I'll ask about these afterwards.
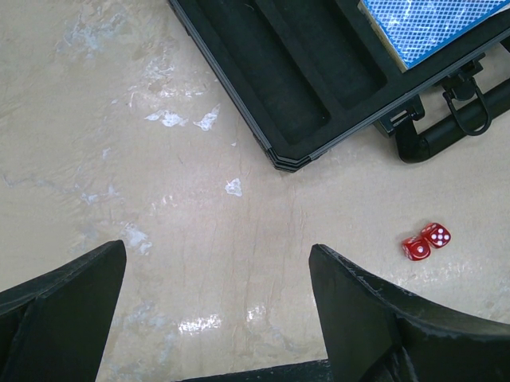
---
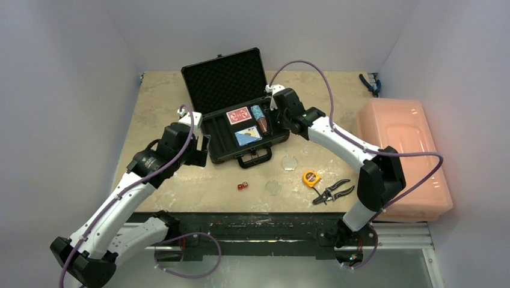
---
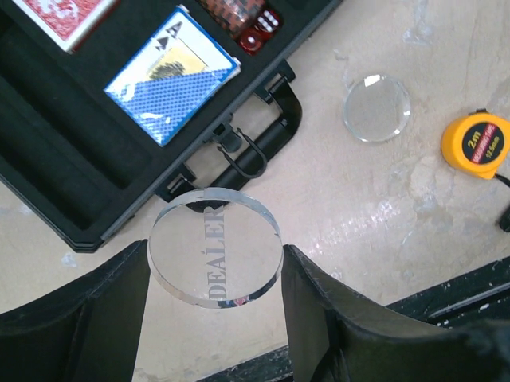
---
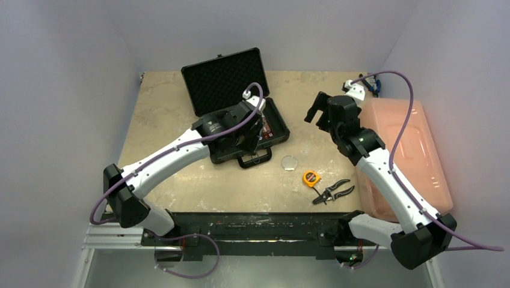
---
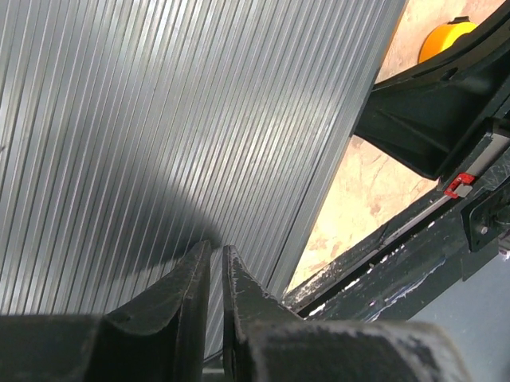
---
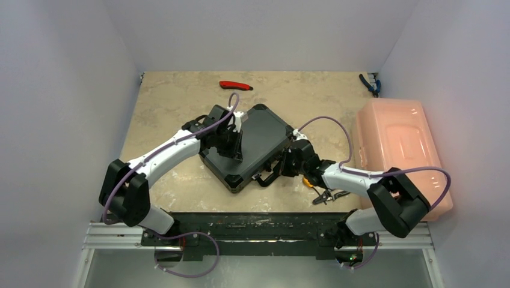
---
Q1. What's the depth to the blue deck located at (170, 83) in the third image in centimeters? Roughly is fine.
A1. Around 27 cm.

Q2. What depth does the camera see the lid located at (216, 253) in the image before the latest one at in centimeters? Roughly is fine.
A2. Around 12 cm.

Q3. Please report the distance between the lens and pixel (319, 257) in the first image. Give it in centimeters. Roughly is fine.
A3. Around 13 cm.

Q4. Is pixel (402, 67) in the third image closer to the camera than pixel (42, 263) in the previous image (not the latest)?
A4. No.

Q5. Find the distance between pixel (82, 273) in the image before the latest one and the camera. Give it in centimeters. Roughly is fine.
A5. Around 13 cm.

